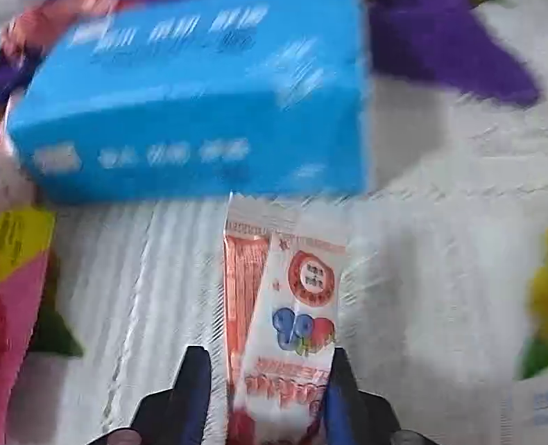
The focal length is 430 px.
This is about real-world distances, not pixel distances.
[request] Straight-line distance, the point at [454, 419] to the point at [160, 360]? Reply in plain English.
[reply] Close to 0.104 m.
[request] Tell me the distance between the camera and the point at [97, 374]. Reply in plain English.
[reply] 0.147 m from the camera.
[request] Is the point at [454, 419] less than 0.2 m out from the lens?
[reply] yep
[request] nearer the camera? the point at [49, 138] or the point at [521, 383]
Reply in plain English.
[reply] The nearer one is the point at [521, 383].
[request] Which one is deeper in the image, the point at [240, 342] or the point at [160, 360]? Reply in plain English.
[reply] Farther: the point at [160, 360]
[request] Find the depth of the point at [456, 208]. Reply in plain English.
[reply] I'd say 0.163 m.
